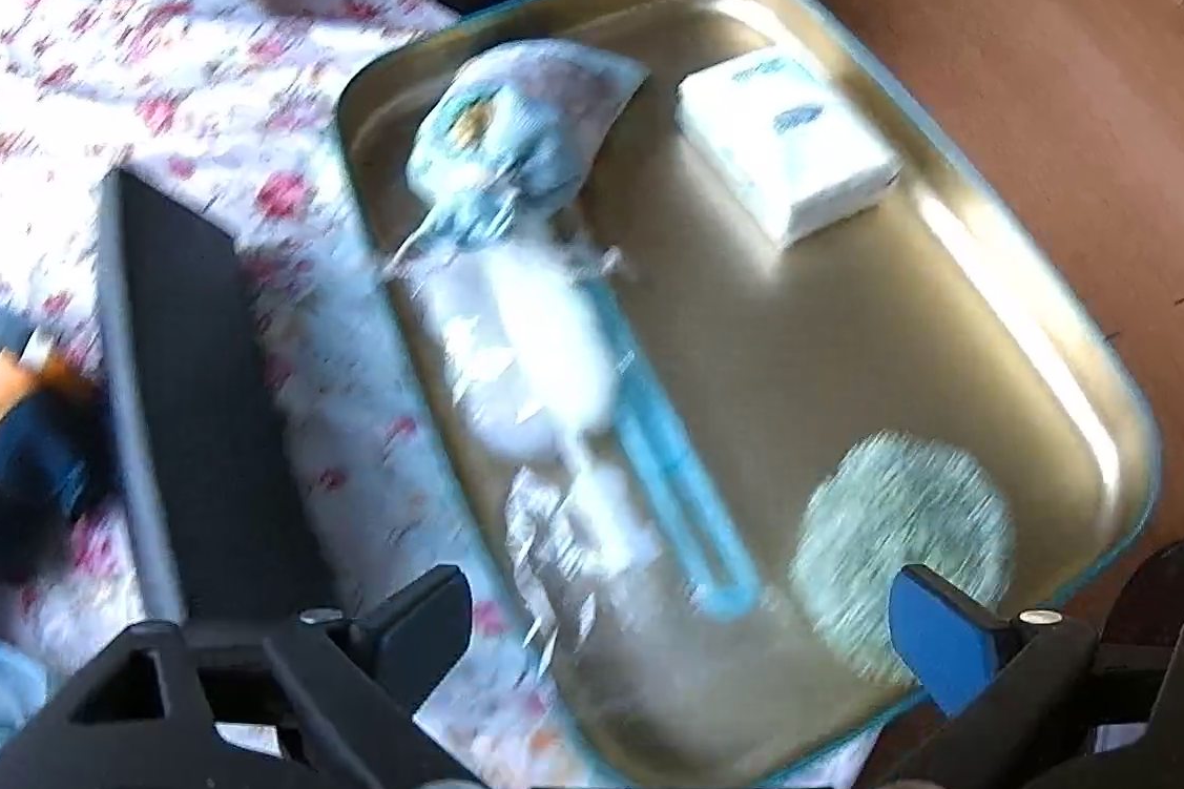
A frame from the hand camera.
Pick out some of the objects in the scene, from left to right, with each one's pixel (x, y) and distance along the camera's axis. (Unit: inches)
blue plastic brush: [709, 551]; 8.6 in
white tissue pack: [798, 157]; 10.1 in
green round scrubber: [895, 501]; 7.5 in

